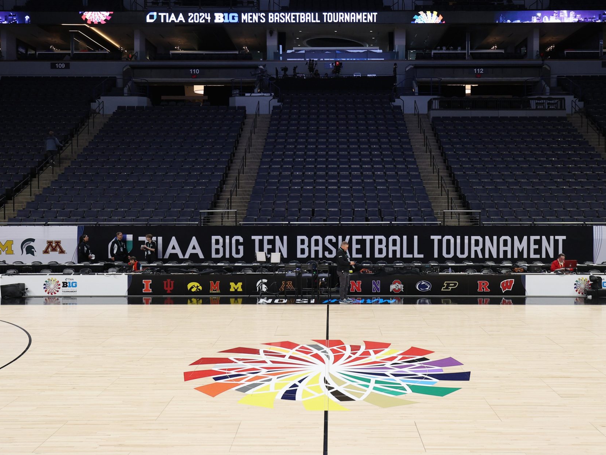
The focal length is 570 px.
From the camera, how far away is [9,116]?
26.3m

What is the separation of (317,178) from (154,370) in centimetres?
1356

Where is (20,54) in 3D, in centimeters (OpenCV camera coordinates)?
(-1591, -978, 3244)

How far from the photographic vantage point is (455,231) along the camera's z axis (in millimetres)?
16933

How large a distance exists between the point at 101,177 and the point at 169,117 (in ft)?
19.5

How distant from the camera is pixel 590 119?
26.0 metres

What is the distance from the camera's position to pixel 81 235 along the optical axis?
17.5 meters

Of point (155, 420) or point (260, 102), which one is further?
point (260, 102)

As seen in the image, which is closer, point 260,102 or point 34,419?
point 34,419

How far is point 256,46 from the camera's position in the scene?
35132 millimetres

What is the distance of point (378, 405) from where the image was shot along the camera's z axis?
6.68 metres

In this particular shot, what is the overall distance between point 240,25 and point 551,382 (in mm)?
26812

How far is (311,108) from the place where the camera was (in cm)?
2716

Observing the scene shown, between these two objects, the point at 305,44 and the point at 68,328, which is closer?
the point at 68,328

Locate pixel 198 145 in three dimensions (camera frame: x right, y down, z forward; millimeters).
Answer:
(-4301, -3377, 23506)

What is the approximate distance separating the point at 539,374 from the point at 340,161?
14.9m

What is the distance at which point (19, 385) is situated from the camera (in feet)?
24.8

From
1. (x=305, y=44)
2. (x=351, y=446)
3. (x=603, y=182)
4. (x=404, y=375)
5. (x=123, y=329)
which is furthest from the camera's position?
(x=305, y=44)

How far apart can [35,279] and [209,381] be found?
31.6 feet

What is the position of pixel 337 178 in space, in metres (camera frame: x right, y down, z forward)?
(1.29, -1.81, 20.86)

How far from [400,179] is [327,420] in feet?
50.5

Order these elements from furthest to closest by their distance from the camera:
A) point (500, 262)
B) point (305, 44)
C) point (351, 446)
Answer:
point (305, 44) → point (500, 262) → point (351, 446)

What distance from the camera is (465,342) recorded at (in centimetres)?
987
